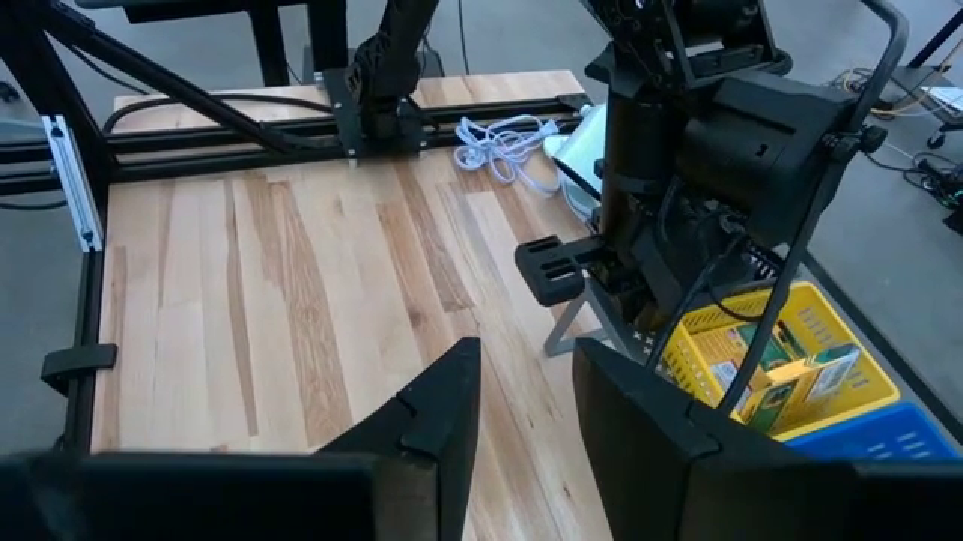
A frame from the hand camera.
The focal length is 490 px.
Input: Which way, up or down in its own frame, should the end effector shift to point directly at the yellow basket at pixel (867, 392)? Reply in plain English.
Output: In the gripper frame, pointing straight at the yellow basket at pixel (867, 392) requires the gripper to move down.
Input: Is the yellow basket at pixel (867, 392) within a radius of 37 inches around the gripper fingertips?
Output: yes
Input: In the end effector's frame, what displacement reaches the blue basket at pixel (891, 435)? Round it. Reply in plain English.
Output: Roughly 12 inches to the right, 7 inches down and 8 inches forward.
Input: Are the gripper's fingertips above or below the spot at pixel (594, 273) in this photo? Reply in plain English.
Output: In the photo, the gripper's fingertips are below the spot at pixel (594, 273).
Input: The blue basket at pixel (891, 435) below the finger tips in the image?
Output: Yes.
